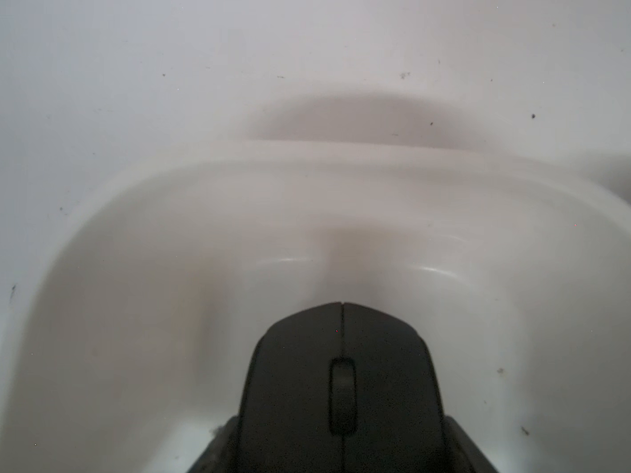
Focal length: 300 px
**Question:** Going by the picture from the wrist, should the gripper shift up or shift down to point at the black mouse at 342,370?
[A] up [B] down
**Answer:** [A]

